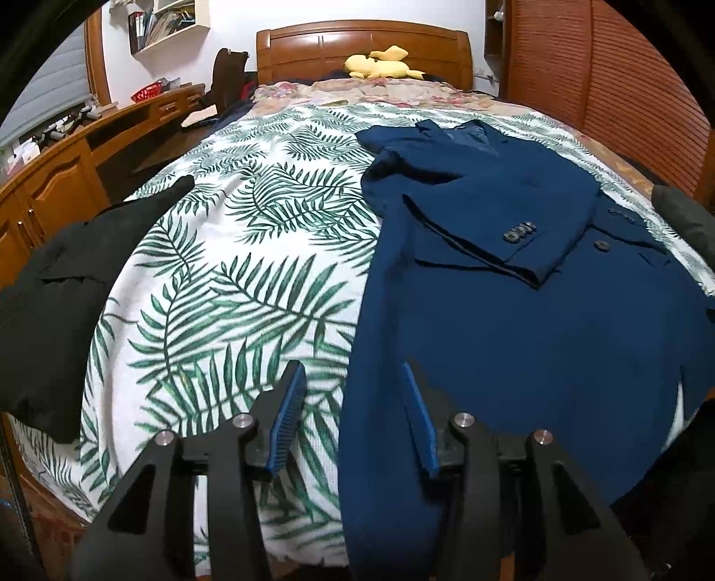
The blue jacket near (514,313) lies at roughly 5.7 in from the camera.
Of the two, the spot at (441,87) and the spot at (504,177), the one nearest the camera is the spot at (504,177).
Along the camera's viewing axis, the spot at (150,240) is 7.6 in out.
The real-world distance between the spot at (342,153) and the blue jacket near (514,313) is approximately 14.0 in.
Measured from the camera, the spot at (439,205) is 8.6 in away.
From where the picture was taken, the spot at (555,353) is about 4.8 in away.
